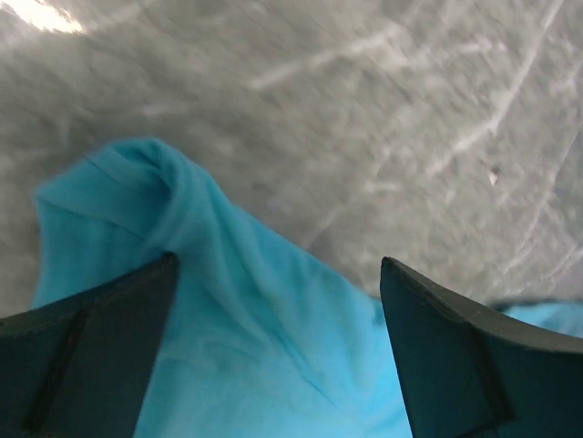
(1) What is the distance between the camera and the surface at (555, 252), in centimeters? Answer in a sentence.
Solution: The distance between the lens and the surface at (555, 252) is 35.4 cm.
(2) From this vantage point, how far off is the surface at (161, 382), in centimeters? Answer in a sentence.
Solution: From where the picture was taken, the surface at (161, 382) is about 16.0 cm away.
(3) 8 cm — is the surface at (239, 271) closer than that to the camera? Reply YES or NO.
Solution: NO
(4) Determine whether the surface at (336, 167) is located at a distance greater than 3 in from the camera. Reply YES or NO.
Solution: YES
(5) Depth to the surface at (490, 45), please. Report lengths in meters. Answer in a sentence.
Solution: The surface at (490, 45) lies at roughly 0.207 m from the camera.
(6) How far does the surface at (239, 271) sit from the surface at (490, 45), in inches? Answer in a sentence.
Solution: The surface at (239, 271) lies at a distance from the surface at (490, 45) of about 7.6 in.
